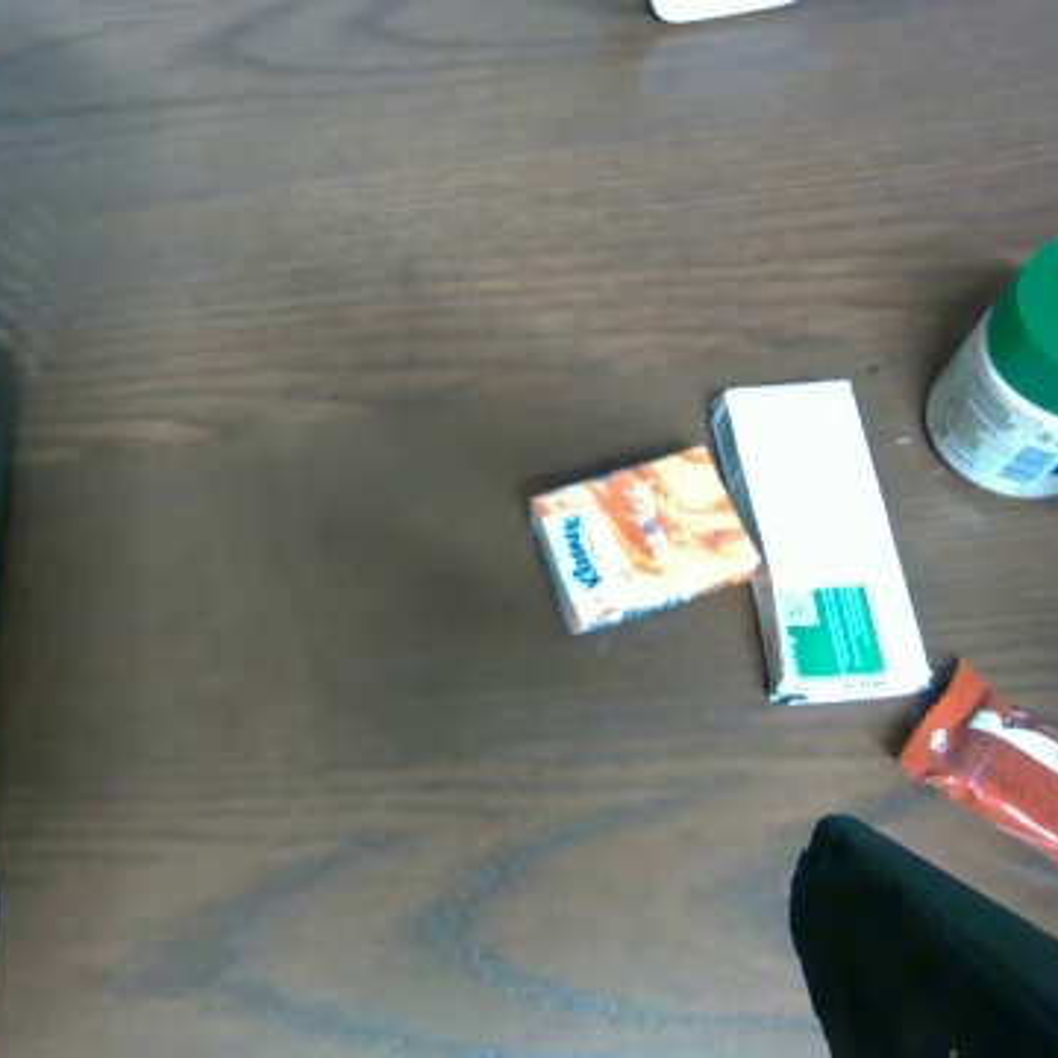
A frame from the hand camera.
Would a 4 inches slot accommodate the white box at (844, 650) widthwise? yes
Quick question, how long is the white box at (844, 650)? 4.8 inches.
